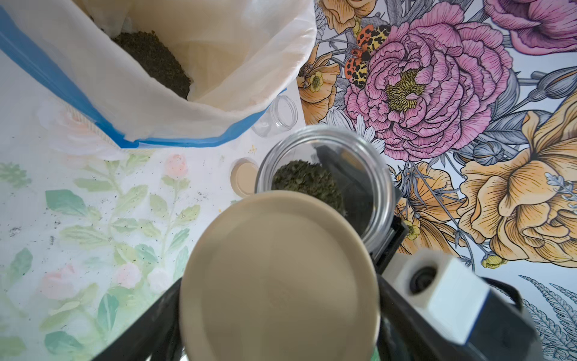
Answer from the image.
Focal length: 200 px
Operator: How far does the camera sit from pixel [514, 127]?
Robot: 43.3 centimeters
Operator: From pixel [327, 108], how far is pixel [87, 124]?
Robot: 62.8 centimeters
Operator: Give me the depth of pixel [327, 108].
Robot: 71.3 centimeters
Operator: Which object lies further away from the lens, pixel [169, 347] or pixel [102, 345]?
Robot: pixel [102, 345]
